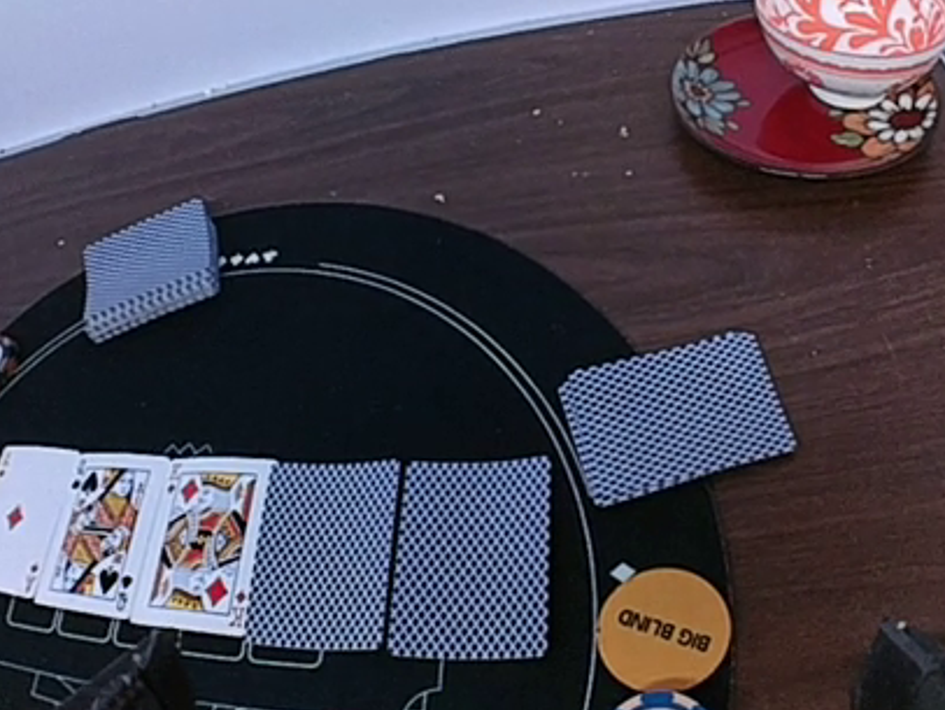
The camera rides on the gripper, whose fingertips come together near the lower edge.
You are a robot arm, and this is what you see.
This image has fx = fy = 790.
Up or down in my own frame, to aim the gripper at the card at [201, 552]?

down

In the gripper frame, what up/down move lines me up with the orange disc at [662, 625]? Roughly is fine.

137 mm down

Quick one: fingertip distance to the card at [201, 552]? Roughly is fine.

274 mm

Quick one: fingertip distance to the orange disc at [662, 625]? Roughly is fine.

193 mm

